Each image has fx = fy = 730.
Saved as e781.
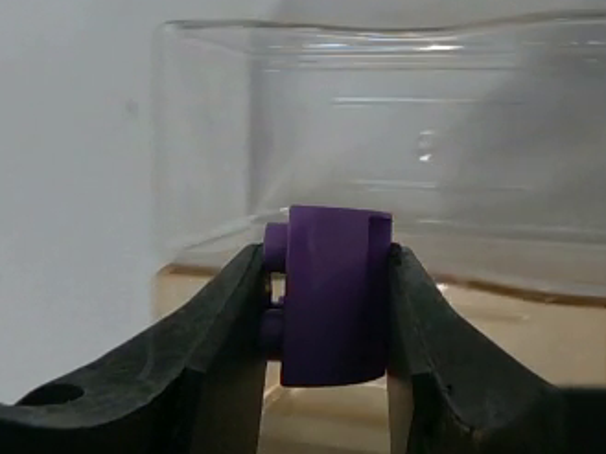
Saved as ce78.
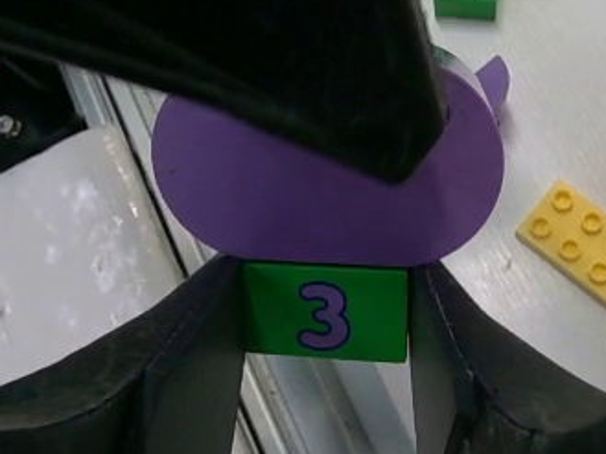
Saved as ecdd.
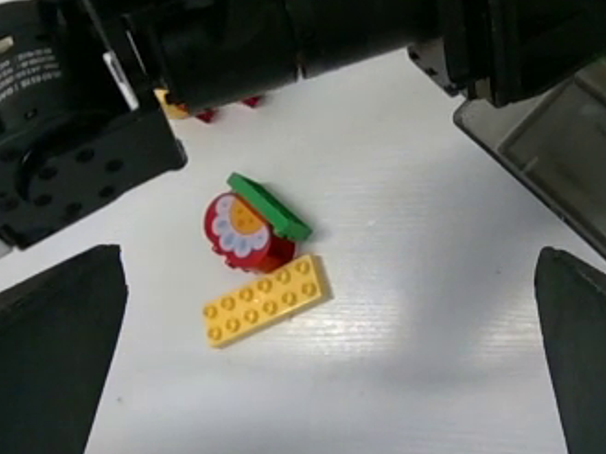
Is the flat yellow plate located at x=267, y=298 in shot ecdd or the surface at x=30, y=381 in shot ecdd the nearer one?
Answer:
surface at x=30, y=381 in shot ecdd
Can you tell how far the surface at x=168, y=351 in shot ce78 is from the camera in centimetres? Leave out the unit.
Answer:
9.3
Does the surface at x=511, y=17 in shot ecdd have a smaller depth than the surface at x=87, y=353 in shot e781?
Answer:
yes
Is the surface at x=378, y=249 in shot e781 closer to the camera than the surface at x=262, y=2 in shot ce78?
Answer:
no
